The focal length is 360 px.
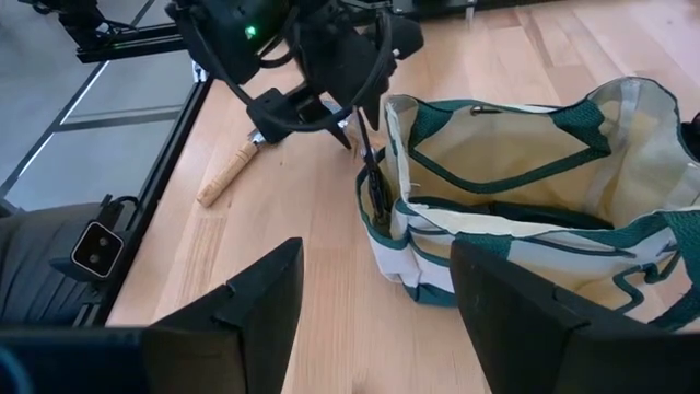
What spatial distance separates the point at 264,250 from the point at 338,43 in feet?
0.662

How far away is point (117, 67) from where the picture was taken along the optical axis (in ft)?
7.992

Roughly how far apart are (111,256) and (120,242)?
1.8 centimetres

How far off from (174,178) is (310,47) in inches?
9.85

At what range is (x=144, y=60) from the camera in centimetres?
242.7

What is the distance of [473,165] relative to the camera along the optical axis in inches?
11.23

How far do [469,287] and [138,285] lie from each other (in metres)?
0.355

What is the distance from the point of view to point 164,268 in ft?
1.163

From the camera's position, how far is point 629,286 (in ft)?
0.602

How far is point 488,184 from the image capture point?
29.7 cm

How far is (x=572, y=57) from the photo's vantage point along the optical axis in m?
0.450

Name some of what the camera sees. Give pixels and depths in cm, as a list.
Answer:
- bag [525, 208]: 30.4 cm

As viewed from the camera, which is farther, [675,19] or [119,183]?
[119,183]

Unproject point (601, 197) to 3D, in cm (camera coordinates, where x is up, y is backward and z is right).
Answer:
(-0.2, -26.8, 19.2)

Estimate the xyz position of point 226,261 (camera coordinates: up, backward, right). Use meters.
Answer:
(-0.065, -0.348, -0.118)

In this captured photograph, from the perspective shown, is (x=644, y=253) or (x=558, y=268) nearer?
(x=644, y=253)

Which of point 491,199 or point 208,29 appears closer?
point 208,29

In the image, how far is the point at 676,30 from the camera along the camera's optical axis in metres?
0.449
